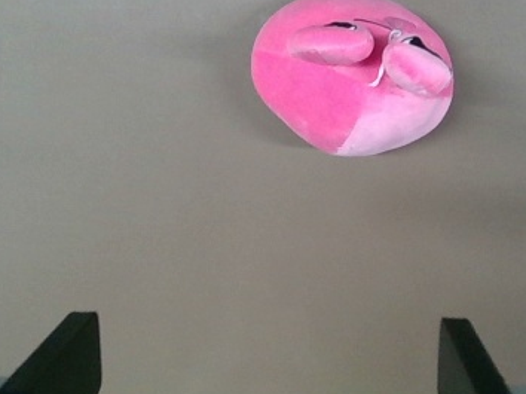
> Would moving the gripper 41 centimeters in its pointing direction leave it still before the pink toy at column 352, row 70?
No.
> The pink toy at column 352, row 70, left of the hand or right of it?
Confirmed: right.
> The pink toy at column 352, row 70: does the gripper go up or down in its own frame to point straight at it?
Go up.
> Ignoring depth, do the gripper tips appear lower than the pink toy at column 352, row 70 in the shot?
Yes.
